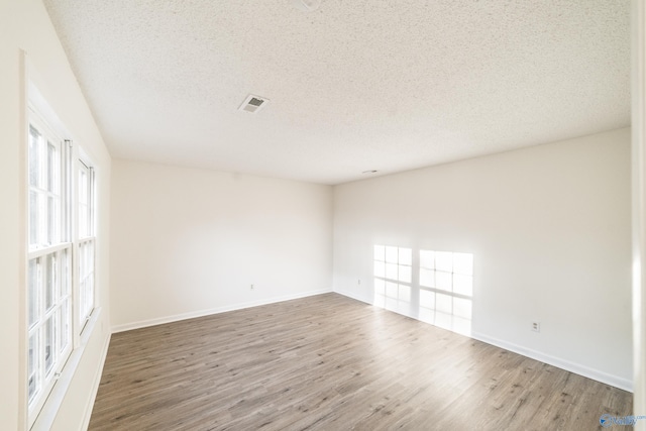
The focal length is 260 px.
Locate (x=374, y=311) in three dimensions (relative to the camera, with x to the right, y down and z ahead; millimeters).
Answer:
(955, 1761, 4777)

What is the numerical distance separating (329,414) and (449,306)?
256cm

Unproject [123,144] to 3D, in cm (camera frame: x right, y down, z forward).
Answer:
(-241, -85, 314)

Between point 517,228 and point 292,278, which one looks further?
point 292,278

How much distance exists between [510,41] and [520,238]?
2.65 meters

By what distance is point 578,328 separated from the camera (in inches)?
109

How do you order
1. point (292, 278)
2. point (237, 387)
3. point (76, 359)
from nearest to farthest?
point (76, 359), point (237, 387), point (292, 278)

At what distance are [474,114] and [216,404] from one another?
3.37 metres

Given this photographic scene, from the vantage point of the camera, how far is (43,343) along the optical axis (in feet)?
4.50

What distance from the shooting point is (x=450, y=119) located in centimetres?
235

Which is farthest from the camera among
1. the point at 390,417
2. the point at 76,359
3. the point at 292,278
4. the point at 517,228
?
the point at 292,278

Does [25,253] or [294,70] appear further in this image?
[294,70]

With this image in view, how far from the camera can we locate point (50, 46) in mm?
1232

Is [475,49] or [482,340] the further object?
[482,340]

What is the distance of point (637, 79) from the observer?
1.77ft

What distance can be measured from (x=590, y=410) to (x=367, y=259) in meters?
3.47

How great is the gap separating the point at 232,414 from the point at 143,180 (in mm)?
3517

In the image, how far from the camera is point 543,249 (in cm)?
304

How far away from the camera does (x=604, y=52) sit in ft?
4.71

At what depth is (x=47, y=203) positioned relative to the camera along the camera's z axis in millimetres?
1502

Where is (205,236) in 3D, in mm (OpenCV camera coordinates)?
(-2049, 369, 4531)

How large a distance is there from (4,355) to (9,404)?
0.17 metres

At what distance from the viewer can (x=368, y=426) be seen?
203 cm
